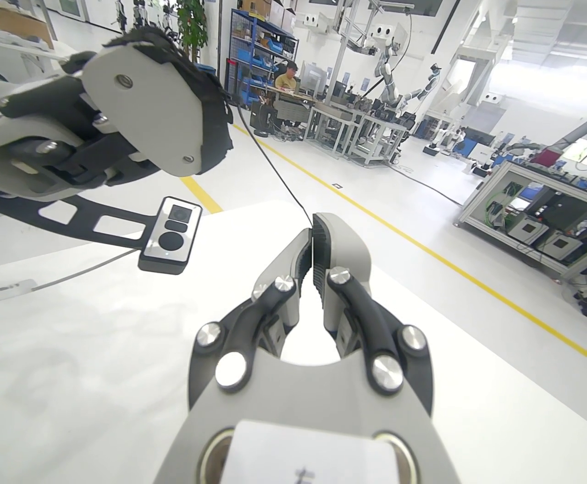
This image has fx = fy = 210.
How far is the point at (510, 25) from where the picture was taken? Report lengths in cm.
Maybe 435cm.

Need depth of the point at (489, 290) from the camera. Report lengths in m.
Somewhere near 1.78m.

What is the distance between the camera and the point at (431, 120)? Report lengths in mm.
Close to 5992mm.

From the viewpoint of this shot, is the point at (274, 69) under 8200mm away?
Yes

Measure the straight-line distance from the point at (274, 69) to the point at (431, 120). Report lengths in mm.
Roughly 4688mm.

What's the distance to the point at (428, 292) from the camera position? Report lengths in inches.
Estimated at 61in.

